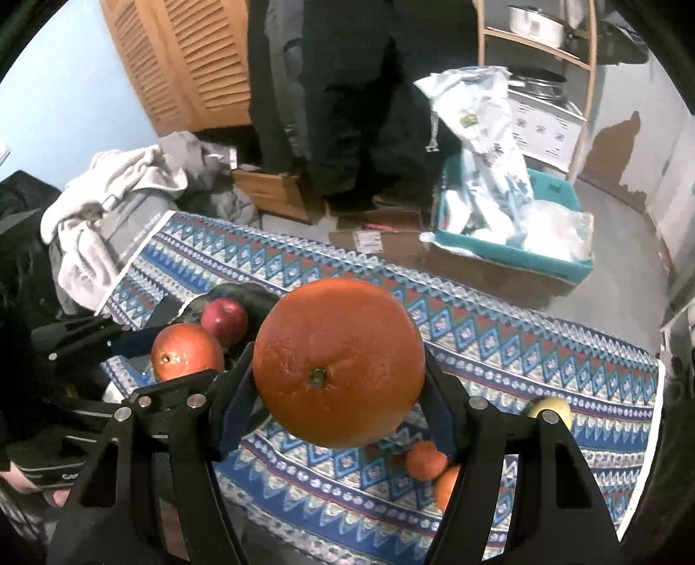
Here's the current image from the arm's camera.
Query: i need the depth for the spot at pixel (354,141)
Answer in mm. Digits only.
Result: 514
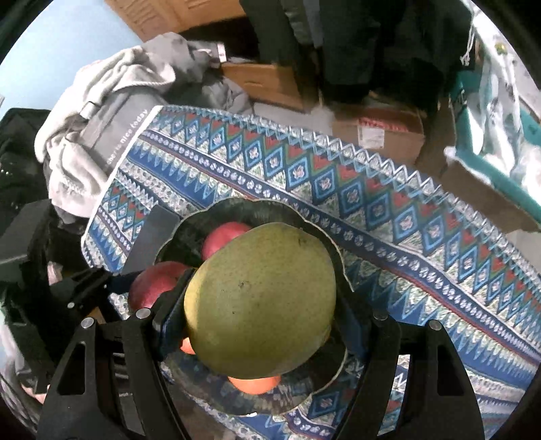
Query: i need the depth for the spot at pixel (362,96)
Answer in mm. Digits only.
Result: 539
